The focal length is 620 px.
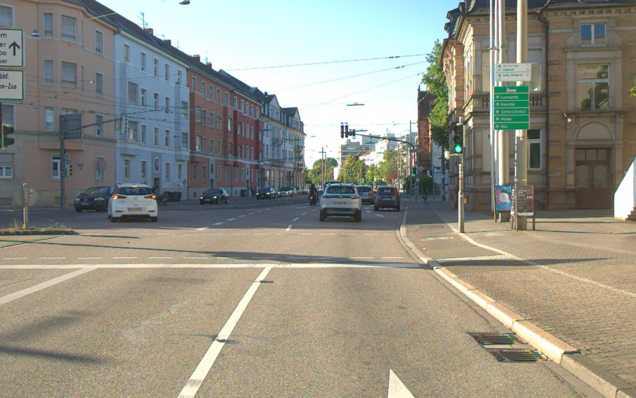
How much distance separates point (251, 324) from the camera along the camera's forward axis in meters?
6.84

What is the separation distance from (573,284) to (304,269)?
15.1 ft

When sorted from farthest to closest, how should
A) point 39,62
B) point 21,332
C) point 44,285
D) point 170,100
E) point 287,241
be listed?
point 170,100 > point 39,62 > point 287,241 > point 44,285 > point 21,332

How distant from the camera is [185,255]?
1303 centimetres

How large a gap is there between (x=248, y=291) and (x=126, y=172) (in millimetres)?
52436

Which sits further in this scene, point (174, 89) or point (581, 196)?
point (174, 89)

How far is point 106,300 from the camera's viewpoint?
26.6ft

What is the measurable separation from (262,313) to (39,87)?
4518 cm

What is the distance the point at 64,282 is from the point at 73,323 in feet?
9.35

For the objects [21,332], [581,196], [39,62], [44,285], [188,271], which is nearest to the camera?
[21,332]

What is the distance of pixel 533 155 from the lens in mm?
37211

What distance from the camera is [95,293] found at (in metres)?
8.60

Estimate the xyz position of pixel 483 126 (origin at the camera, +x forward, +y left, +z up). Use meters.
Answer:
(33.25, -8.91, 3.69)

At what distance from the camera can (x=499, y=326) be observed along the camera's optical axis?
712 cm

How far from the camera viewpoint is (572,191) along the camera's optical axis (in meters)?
31.9

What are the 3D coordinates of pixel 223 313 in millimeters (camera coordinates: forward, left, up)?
(7397, 1116, -1289)

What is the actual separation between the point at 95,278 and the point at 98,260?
7.66ft

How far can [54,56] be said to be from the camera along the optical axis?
154 feet

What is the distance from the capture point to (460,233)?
1797cm

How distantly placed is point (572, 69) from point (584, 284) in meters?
26.0

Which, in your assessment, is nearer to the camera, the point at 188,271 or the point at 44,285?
the point at 44,285

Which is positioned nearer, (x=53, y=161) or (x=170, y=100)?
(x=53, y=161)

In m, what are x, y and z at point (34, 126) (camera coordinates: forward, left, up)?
(46.67, 21.17, 5.16)
